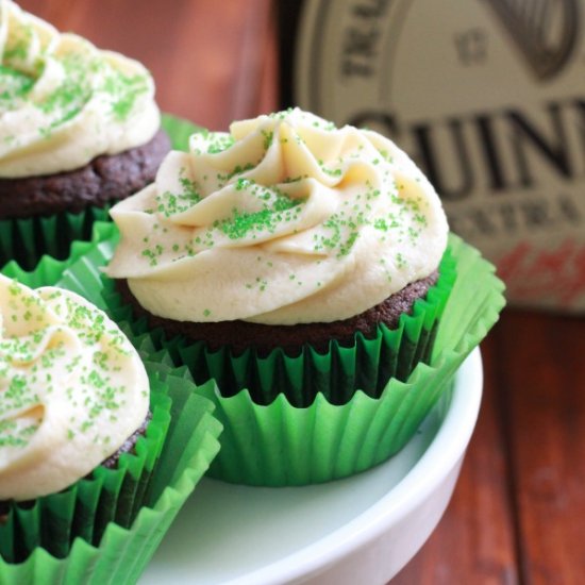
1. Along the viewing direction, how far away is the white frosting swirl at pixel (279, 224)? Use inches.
Around 13.7 in.
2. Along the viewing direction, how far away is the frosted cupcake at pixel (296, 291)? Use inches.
Around 13.4 in.
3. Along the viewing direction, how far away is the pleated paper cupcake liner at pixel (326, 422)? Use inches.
Around 13.7 in.
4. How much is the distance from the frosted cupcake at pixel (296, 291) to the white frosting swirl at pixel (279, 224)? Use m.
Straight line: 0.015 m.
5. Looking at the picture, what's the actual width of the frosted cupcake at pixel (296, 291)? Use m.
Something like 0.072 m.
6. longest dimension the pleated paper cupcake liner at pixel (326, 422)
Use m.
Around 0.079 m long.
